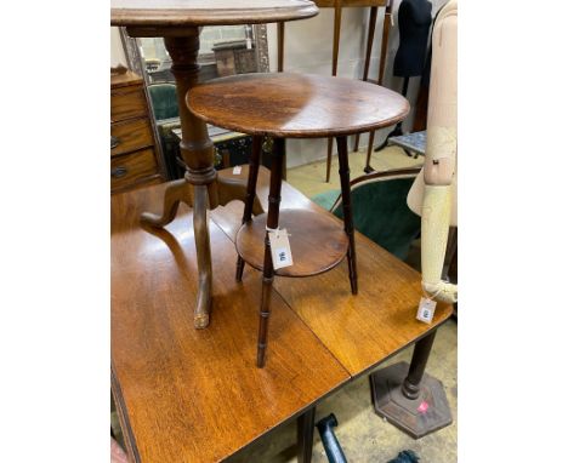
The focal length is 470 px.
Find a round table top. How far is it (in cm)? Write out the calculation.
Location: (295, 104)
Edge pixels: (186, 99), (409, 109)
Size in pixels = √((409 − 186)² + (109 − 99)²) = 223 px
Physical size ≈ 47.0 cm
Depth = focal length × physical size ÷ size in pixels = 470 × 47.0 ÷ 223 = 99.1 cm
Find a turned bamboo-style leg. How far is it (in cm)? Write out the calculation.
Location: (268, 257)
Edge pixels: (259, 366), (278, 138)
Size in pixels = √((278 − 259)² + (366 − 138)²) = 229 px
Physical size ≈ 51.5 cm
Depth = focal length × physical size ÷ size in pixels = 470 × 51.5 ÷ 229 = 105.7 cm
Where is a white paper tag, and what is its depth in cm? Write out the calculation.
Location: (280, 249)
Edge pixels: (277, 230), (283, 267)
Size in pixels = √((283 − 277)² + (267 − 230)²) = 37 px
Physical size ≈ 8.7 cm
Depth = focal length × physical size ÷ size in pixels = 470 × 8.7 ÷ 37 = 110.5 cm
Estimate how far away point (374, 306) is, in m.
1.404
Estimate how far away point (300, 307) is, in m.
1.414
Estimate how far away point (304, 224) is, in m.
1.416
